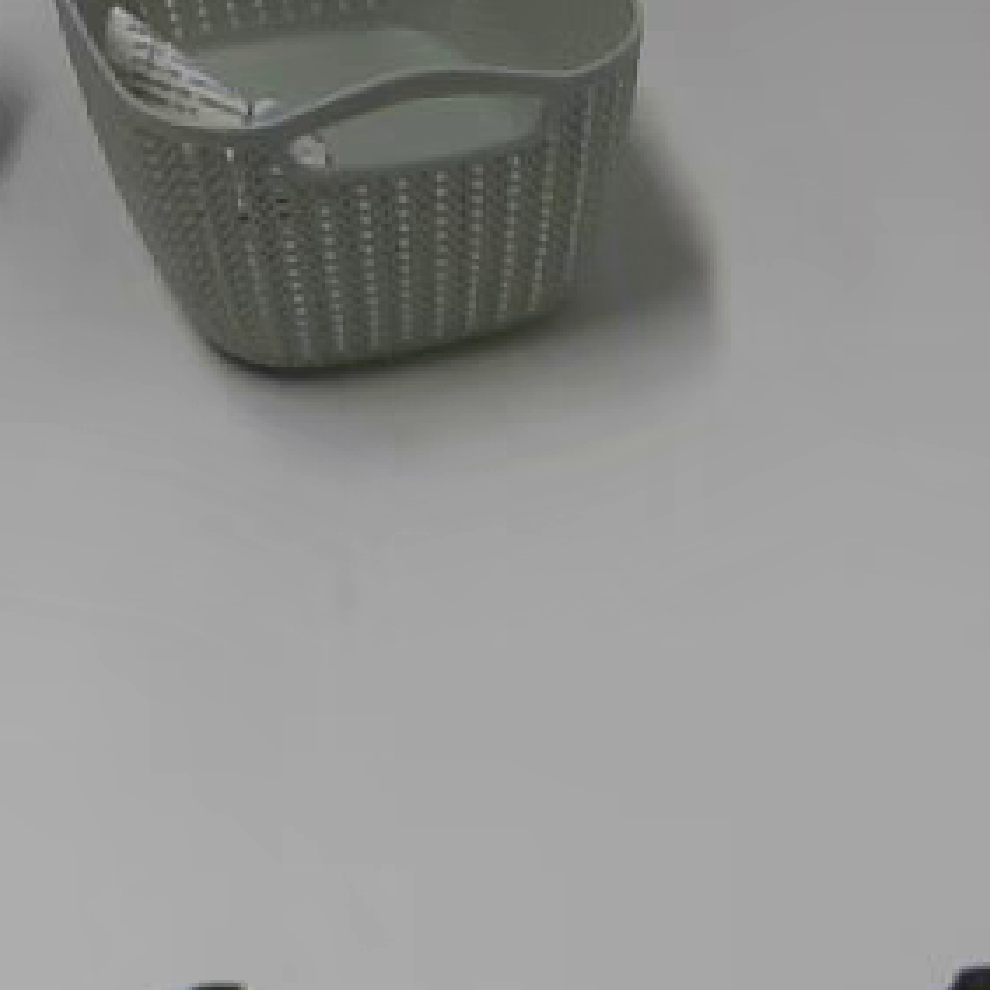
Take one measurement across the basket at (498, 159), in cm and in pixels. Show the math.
True size ~ 13.3 cm
Edge pixels: (113, 171), (610, 171)
Apparent size = 610 - 113 = 497 px
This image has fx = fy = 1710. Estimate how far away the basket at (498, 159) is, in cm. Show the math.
Distance from the camera = focal length * true size / apparent size = 1710 * 13.3 / 497 = 45.8 cm
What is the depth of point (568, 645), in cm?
44.0
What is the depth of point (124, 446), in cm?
48.0
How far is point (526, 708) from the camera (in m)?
0.427
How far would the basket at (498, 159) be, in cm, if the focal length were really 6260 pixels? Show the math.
Distance from the camera = focal length * true size / apparent size = 6260 * 13.3 / 497 = 167.5 cm
